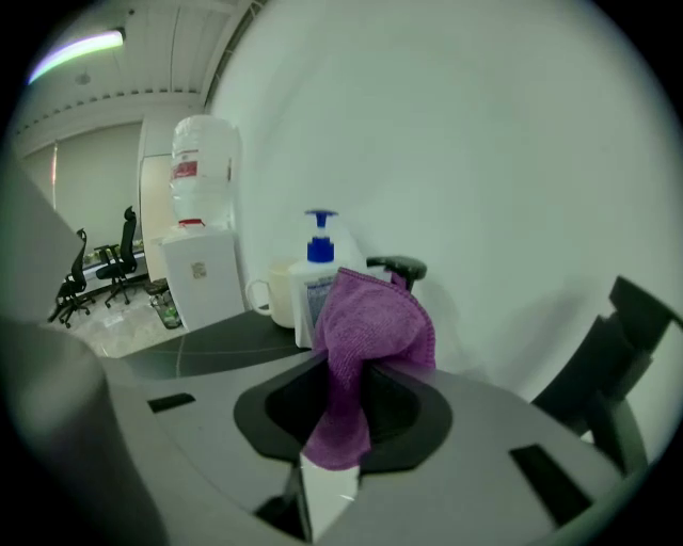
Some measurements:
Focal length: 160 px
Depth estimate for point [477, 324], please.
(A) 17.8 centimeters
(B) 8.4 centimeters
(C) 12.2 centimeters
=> (C) 12.2 centimeters
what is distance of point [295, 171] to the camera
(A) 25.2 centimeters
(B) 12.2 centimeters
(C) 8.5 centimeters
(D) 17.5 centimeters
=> (A) 25.2 centimeters
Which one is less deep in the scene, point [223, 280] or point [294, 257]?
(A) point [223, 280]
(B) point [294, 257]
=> (B) point [294, 257]
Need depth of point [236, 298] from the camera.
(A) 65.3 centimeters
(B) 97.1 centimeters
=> (A) 65.3 centimeters
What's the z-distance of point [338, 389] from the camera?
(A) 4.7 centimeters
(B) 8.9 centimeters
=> (B) 8.9 centimeters
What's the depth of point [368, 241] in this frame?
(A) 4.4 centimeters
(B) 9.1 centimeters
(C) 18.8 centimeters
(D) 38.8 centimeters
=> (C) 18.8 centimeters
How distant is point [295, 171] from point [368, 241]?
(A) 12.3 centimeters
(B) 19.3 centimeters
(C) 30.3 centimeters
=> (B) 19.3 centimeters
